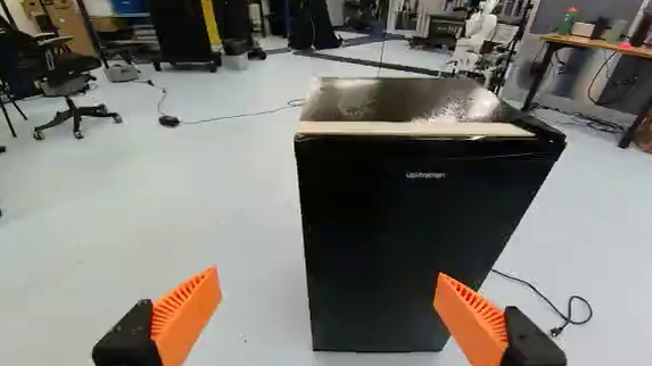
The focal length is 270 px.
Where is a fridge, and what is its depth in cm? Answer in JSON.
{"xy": [411, 229], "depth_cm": 57.3}
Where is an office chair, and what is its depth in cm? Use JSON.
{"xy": [69, 81], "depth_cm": 194.7}
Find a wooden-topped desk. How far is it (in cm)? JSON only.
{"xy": [604, 44], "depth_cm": 209.3}
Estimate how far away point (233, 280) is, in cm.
115.7
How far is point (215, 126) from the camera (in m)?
2.417
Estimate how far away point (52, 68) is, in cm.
174.8
